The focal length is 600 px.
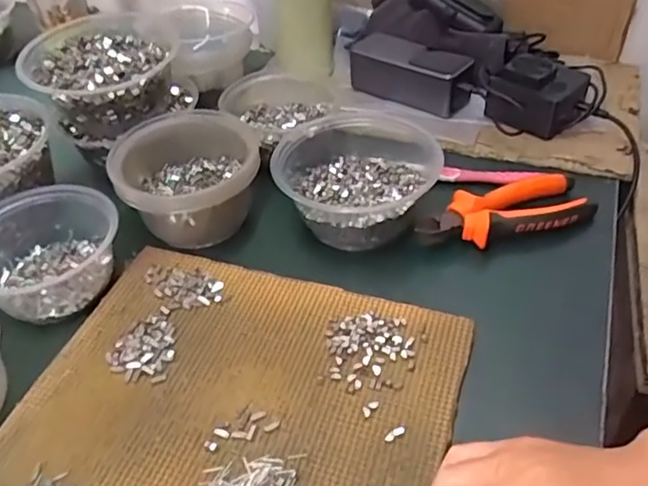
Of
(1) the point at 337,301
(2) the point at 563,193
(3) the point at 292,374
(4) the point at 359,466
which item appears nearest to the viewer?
(4) the point at 359,466

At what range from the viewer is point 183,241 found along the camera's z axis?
499 millimetres

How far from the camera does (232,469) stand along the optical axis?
1.149ft

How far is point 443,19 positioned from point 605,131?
0.213 m

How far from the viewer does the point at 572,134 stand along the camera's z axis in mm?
569

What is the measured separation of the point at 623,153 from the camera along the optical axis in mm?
544

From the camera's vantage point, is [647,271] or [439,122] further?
[439,122]

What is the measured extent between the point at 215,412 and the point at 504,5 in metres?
0.534

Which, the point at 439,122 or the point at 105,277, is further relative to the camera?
the point at 439,122

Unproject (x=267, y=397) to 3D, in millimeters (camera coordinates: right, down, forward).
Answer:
(-36, 98, 385)

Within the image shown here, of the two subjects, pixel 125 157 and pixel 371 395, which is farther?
pixel 125 157

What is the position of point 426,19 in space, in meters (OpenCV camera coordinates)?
(0.113, -0.247, 0.652)

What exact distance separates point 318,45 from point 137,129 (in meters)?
0.243

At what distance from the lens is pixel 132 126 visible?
52.6 cm

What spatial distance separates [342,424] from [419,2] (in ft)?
1.603

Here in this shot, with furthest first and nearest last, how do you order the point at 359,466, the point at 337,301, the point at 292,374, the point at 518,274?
the point at 518,274
the point at 337,301
the point at 292,374
the point at 359,466

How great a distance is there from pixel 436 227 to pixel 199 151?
0.220m

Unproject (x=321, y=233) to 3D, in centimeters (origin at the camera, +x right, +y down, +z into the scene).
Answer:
(-0.2, -0.8, 48.3)

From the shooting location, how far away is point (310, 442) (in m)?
0.361

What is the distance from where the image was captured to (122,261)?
0.486 m

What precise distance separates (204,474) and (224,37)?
0.488m

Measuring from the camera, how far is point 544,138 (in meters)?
0.572

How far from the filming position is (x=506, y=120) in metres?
0.573
